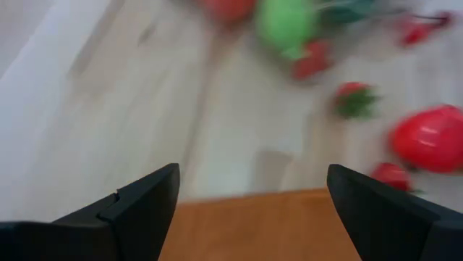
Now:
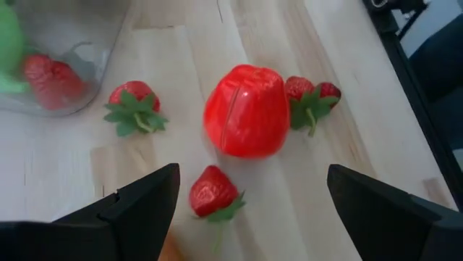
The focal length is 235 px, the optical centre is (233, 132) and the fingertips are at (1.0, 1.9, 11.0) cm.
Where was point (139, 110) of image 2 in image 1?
[361, 100]
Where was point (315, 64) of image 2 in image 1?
out of view
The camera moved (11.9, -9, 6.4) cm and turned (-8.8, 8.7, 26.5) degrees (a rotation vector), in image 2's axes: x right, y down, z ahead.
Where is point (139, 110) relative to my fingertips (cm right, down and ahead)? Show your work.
Match in image 1: (361, 100)
Lens distortion: small
Without the rotation = (361, 100) rotated by (8.8, -8.7, -26.5) degrees = (289, 21)
Shift in x = 289 − 139 = 150 px
Pixels from centre = 289 − 233 = 56 px
Depth = (focal length × move right − pixels from centre × move ahead) ÷ shift = (235 × 11.9 − 56 × 6.4) ÷ 150 = (2796.5 − 358.4) ÷ 150 = 2438.1 ÷ 150 = 16.3 cm
Right of the camera = (x − centre x) × depth ÷ focal length = (139 − 233) × 16.3 ÷ 235 = -6.5 cm
Down from the camera = (y − centre y) × depth ÷ focal length = (110 − 132) × 16.3 ÷ 235 = -1.5 cm
From the fingertips = (right, down, depth) − fingertips = (-6.5, -1.5, 16.3) − (1.0, 1.9, 11.0) = (-7.5, -3.4, 5.3) cm
Between the fingers? no
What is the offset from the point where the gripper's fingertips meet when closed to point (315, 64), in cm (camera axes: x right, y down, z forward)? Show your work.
Match in image 1: out of view, so can't triangulate
Depth ≈ 21.3 cm
Right of the camera = (x − centre x) × depth ÷ focal length = (315 − 233) × 21.3 ÷ 235 = 7.4 cm
Down from the camera = (y − centre y) × depth ÷ focal length = (64 − 132) × 21.3 ÷ 235 = -6.2 cm
From the fingertips = (right, down, depth) − fingertips = (7.4, -6.2, 21.3) − (1.0, 1.9, 11.0) = (6.4, -8.1, 10.3) cm
Between the fingers? no
